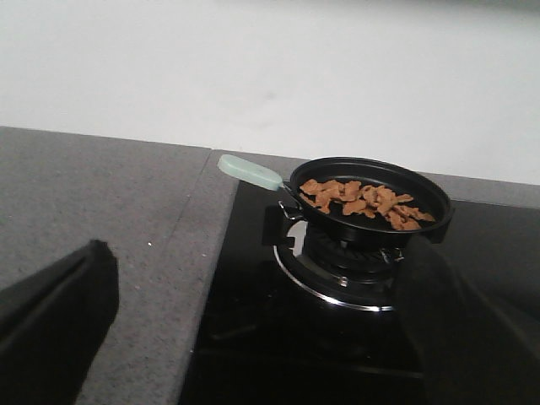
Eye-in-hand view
> If you measured straight from the spot at pixel column 474, row 79 to the spot at pixel column 128, row 333 with a ruler, what would you get? Measure in centimeters. Roughly is fine. Leave out the unit.
59
> If you measured straight from the spot at pixel column 413, row 154 to the spot at pixel column 114, row 83 with a ruler, what would you get? Measure in centimeters. Roughly is fine. Leave out the unit.
51
> If you measured straight from the spot at pixel column 227, row 32 to the spot at pixel column 146, row 117 with a ruler, what would you get? Measure in centimeters. Roughly is fine. Leave out the unit.
20
